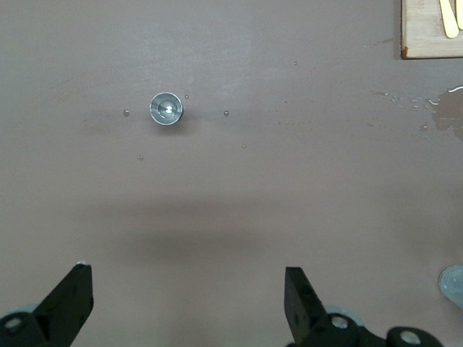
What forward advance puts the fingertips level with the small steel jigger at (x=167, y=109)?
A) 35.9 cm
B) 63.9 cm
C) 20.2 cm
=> A
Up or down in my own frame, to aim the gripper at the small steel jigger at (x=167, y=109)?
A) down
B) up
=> B
